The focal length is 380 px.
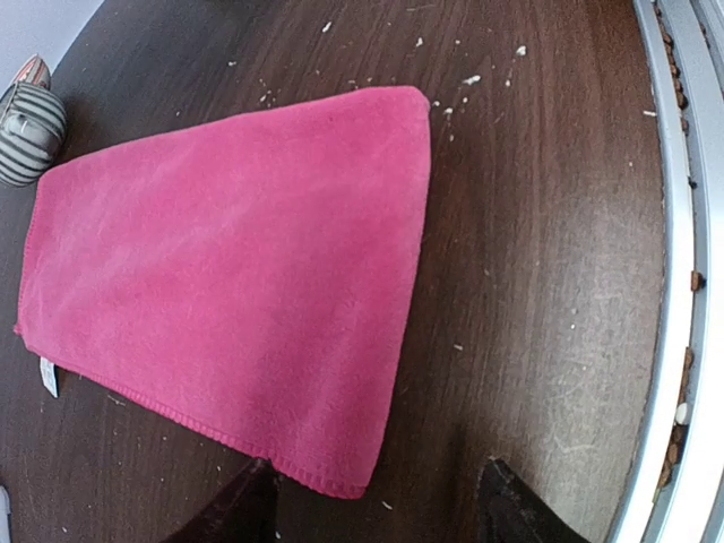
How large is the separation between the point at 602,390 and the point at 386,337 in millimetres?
79

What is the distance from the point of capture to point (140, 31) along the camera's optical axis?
29.0 centimetres

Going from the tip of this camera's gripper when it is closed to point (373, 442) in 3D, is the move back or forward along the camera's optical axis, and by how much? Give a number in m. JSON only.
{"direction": "forward", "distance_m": 0.027}

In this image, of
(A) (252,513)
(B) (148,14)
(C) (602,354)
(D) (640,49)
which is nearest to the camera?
(A) (252,513)

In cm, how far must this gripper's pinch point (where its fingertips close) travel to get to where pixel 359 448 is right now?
2.7

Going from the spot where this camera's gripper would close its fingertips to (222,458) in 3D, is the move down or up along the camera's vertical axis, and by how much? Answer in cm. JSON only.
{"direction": "down", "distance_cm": 2.5}

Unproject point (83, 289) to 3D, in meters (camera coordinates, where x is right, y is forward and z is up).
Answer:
(-0.172, 0.183, -0.004)

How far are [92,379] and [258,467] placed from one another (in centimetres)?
17.4

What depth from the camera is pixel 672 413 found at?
0.10m

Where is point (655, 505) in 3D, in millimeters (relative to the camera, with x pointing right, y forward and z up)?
(103, 95, -81)

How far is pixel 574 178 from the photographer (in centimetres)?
13.4

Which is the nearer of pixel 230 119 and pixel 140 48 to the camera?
pixel 230 119

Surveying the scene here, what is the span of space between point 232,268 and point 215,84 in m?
0.14

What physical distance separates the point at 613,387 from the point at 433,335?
6.9cm

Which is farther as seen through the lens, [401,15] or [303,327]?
[401,15]

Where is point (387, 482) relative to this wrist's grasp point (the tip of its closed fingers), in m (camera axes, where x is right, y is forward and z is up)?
(0.005, 0.034, -0.020)

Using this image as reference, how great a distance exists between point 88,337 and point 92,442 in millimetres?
66

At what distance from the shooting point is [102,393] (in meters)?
0.18

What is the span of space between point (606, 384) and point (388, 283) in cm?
8.6

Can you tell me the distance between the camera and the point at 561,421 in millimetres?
115

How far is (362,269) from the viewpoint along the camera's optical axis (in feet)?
0.43

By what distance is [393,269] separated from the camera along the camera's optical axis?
5.03 inches

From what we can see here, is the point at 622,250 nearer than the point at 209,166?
Yes

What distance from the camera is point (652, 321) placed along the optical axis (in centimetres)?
11.3

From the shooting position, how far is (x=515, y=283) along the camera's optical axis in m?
0.13

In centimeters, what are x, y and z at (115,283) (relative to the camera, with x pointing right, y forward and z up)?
(-13.7, 17.3, 0.0)

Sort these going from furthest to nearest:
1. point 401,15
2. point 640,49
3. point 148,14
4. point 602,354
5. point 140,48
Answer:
point 148,14
point 140,48
point 401,15
point 640,49
point 602,354
